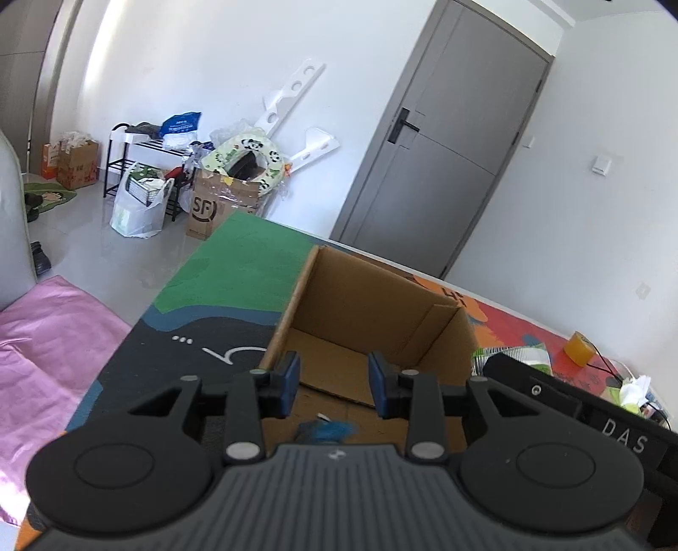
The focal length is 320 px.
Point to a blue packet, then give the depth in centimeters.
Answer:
[324,430], 22.6 centimeters

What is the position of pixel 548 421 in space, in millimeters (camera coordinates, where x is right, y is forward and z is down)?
(54, 61, 35)

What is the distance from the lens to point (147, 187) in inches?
53.87

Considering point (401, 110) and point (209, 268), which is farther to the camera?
point (401, 110)

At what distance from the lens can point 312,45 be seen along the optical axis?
140.5 centimetres

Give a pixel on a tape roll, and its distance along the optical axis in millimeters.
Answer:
(579, 347), 561 millimeters

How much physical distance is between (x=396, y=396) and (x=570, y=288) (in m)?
1.332

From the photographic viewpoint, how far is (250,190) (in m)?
1.546

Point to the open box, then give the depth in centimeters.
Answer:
[373, 313], 29.9 centimeters

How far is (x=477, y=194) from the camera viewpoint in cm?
185.1

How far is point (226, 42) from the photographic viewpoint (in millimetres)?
1367

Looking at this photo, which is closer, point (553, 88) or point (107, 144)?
point (553, 88)

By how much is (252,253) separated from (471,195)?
5.972ft

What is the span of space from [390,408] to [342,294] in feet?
0.638

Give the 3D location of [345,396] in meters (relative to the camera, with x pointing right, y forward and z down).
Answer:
(0.007, 0.261, 0.097)

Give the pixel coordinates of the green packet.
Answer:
[515, 355]

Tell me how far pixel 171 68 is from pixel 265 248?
6.112 feet

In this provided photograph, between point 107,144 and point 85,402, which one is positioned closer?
point 85,402

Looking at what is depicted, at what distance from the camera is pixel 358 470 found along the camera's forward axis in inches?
2.13

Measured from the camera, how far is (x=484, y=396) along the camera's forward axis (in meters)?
0.083

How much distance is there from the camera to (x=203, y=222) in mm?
1639
